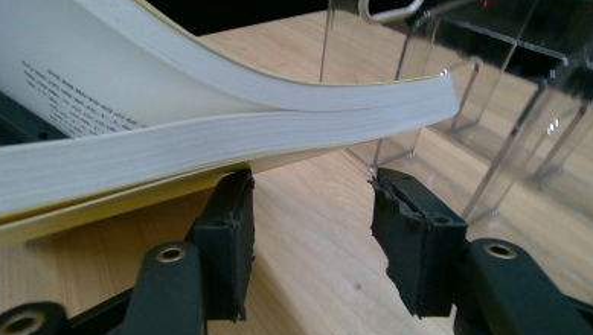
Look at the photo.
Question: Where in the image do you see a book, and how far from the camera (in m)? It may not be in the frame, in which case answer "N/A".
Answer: (x=192, y=140), 0.077 m

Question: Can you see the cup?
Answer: no

